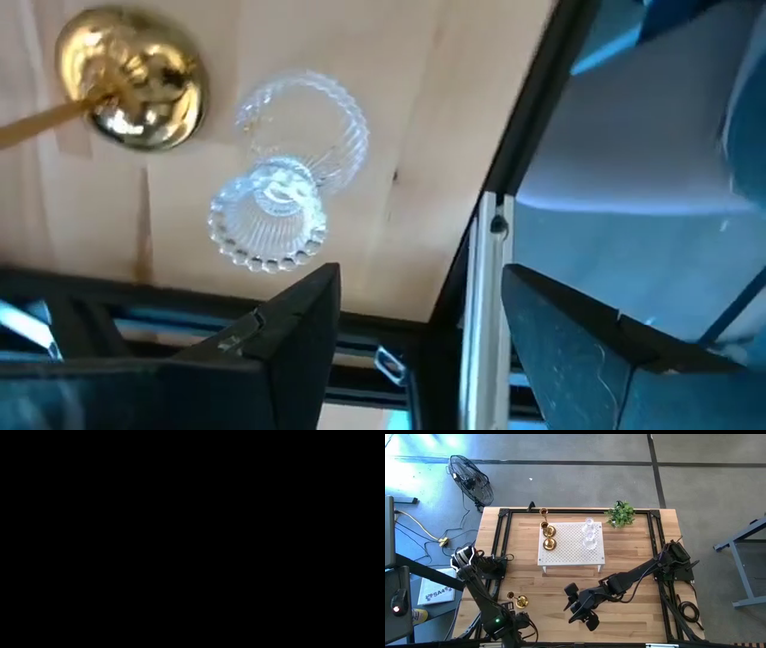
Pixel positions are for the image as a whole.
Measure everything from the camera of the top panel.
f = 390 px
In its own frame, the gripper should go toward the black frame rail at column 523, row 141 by 66 mm right and 22 mm up.
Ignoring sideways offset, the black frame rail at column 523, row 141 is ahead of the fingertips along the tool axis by 121 mm.
